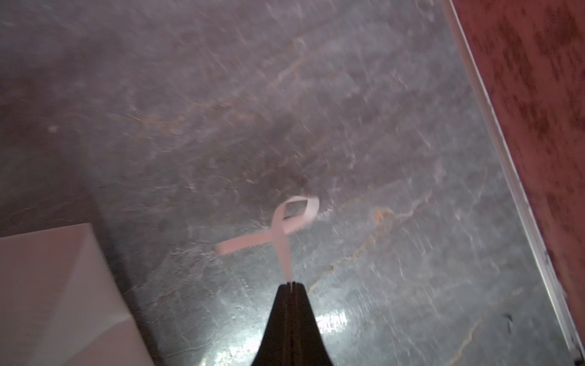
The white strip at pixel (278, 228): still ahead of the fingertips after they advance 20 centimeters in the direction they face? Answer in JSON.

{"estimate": false}

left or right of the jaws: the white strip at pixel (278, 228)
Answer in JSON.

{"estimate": "left"}

